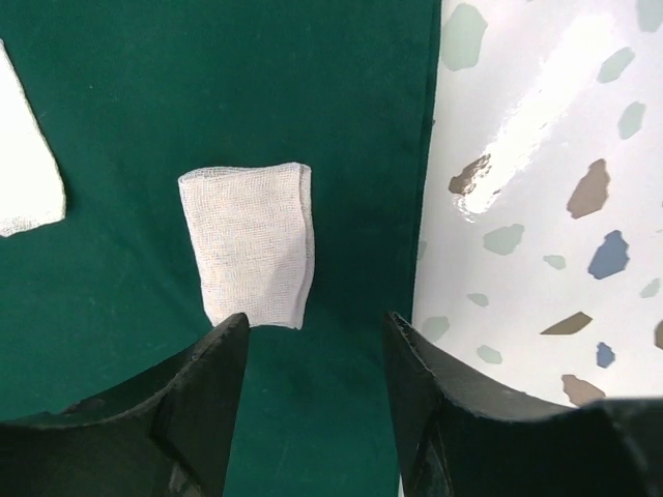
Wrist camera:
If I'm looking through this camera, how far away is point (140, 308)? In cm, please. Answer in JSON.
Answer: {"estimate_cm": 17.9}
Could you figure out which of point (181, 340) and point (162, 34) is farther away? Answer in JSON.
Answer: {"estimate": "point (181, 340)"}
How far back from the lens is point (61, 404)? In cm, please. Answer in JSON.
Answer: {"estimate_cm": 20.6}
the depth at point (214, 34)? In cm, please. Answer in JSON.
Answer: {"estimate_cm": 13.7}
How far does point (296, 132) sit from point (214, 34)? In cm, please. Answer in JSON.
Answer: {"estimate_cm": 4.3}
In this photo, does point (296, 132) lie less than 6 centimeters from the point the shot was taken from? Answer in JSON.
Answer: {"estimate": false}
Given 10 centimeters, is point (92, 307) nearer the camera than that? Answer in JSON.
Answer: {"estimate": false}
